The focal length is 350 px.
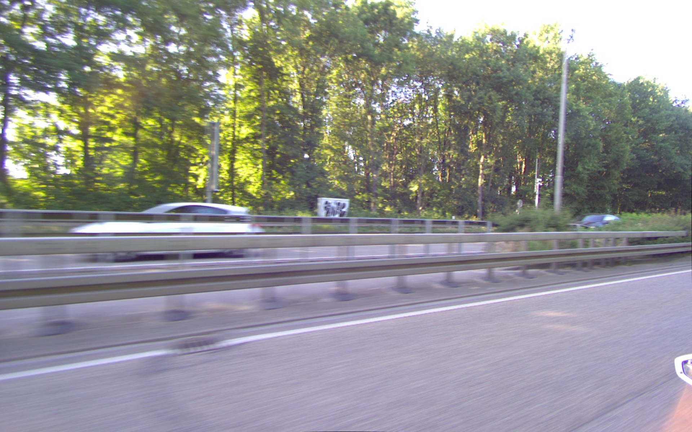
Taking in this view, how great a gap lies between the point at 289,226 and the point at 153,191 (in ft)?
43.1

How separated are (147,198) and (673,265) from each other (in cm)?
2321

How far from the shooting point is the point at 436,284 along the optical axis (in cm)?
724

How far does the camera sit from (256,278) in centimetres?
509

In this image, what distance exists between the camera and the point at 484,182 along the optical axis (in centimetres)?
4206

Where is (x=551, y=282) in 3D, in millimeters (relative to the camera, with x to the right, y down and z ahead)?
(4716, 1429, 8252)

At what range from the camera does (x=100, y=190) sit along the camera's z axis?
18.3 metres

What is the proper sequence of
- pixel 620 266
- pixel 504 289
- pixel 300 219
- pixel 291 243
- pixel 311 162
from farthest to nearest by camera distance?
pixel 311 162
pixel 620 266
pixel 300 219
pixel 504 289
pixel 291 243

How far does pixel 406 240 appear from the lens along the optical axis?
267 inches

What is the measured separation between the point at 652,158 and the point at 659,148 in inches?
411

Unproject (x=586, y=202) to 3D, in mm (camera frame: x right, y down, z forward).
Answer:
(30176, -1994, 45062)

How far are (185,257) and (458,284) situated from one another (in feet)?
21.3

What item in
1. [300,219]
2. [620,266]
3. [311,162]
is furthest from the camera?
[311,162]

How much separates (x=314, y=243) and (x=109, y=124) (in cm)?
1842

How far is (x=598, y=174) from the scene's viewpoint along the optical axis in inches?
1754

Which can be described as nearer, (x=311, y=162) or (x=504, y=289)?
(x=504, y=289)

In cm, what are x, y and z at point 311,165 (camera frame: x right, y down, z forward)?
(-285, -395, 2711)

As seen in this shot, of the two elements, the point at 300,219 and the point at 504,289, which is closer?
the point at 504,289

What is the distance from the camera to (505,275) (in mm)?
8578

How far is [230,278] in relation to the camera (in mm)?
4943

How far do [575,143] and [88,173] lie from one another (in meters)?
43.7

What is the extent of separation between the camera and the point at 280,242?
5487mm

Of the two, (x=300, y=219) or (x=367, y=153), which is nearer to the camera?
(x=300, y=219)
